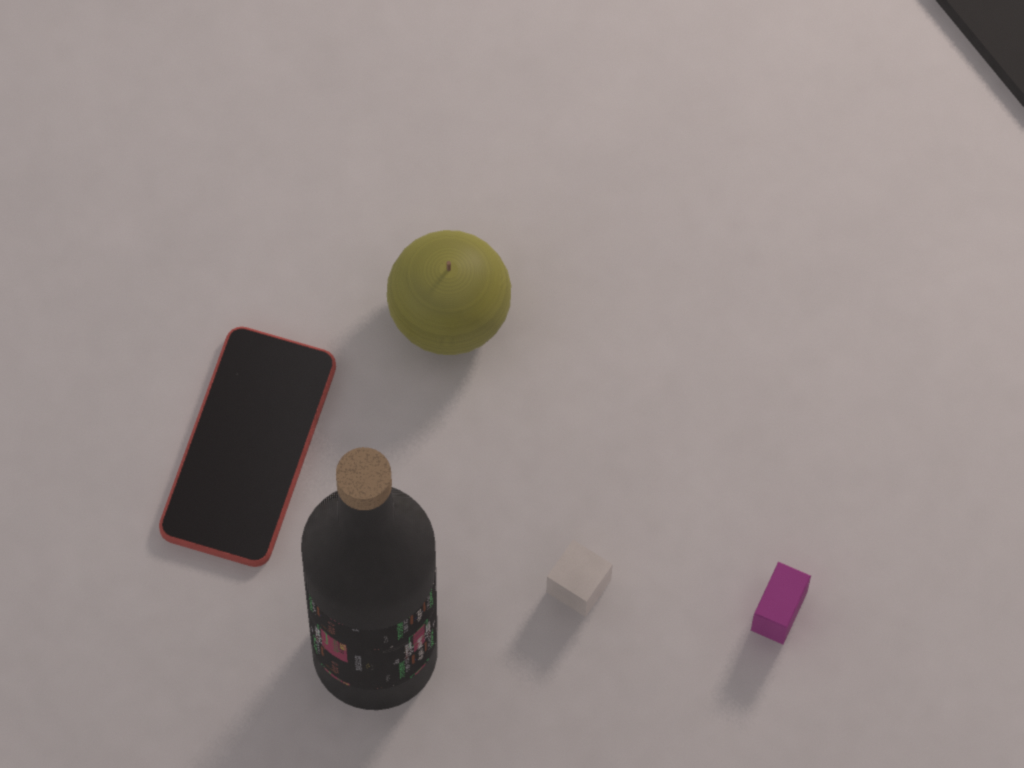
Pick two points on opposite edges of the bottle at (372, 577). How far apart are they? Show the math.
Physical size ≈ 7.4 cm
Endpoints: (304, 580), (435, 576)
Size in pixels = √((435 - 304)² + (580 - 576)²) = 131 px
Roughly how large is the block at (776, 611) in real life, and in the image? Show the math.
Physical size ≈ 4.5 cm
Endpoints: (765, 636), (796, 569)
Size in pixels = √((796 - 765)² + (636 - 569)²) = 74 px
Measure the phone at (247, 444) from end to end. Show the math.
Physical size ≈ 14.7 cm
Endpoints: (210, 553), (285, 338)
Size in pixels = √((285 - 210)² + (553 - 338)²) = 228 px
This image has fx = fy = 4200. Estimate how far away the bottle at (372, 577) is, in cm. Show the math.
Depth = focal length · physical size / size in pixels = 4200 · 7.4 / 131 = 237.3 cm
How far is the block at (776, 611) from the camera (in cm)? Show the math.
Depth = focal length · physical size / size in pixels = 4200 · 4.5 / 74 = 255.4 cm
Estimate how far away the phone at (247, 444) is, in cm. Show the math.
Depth = focal length · physical size / size in pixels = 4200 · 14.7 / 228 = 270.8 cm
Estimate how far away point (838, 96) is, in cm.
268.2
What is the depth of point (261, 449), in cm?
257.8
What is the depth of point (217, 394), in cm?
259.2
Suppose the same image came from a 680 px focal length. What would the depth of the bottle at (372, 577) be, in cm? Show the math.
Depth = focal length · physical size / size in pixels = 680 · 7.4 / 131 = 38.4 cm
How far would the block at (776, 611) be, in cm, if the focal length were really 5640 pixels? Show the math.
Depth = focal length · physical size / size in pixels = 5640 · 4.5 / 74 = 343.0 cm
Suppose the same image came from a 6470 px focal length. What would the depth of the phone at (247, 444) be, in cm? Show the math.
Depth = focal length · physical size / size in pixels = 6470 · 14.7 / 228 = 417.1 cm
